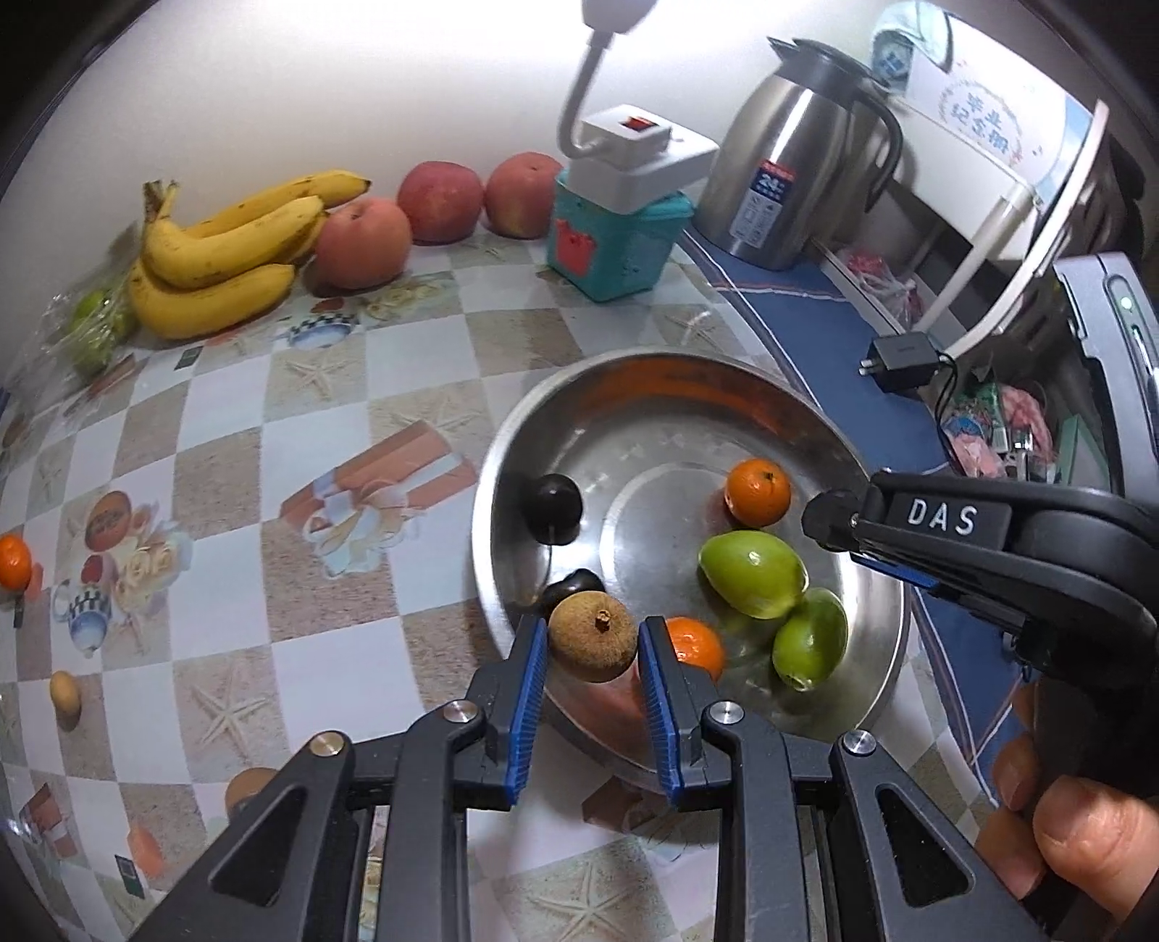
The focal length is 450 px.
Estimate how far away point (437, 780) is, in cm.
5.6
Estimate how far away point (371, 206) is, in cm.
22.5
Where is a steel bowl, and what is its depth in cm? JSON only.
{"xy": [650, 430], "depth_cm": 24.9}
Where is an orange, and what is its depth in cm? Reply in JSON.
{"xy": [758, 492], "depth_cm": 21.4}
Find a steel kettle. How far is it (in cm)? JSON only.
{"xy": [782, 151], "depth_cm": 29.1}
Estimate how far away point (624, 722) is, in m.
0.173
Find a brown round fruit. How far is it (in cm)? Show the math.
Location: (593, 632)
Edge pixels: (593, 591), (593, 682)
Size in pixels = 682 − 591 = 91 px
Actual size ≈ 2.5 cm
Depth = focal length × actual size ÷ size in pixels = 450 × 2.5 ÷ 91 = 12.4 cm
